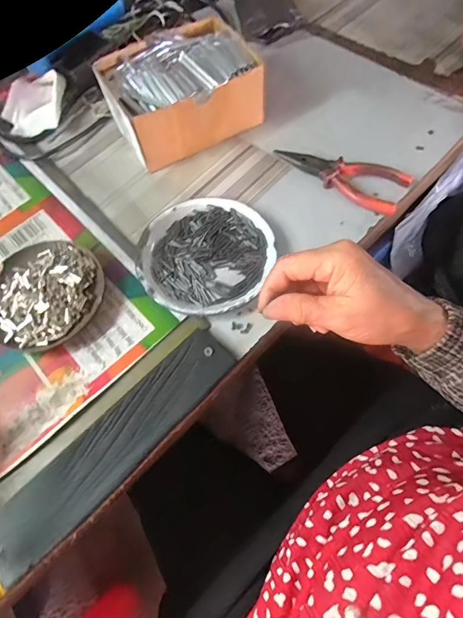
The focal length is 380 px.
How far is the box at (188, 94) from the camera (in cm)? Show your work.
Edges: (114, 121), (259, 57)
True size ≈ 18.7 cm
Size in the image = √((259 - 114)² + (121 - 57)²) = 158 px
Distance = focal length × true size / size in the image = 380 × 18.7 / 158 = 45.0 cm
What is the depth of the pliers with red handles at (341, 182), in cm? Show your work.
Edges: (273, 150), (397, 206)
True size ≈ 14.8 cm
Size in the image = √((397 - 273)² + (206 - 150)²) = 136 px
Distance = focal length × true size / size in the image = 380 × 14.8 / 136 = 41.4 cm
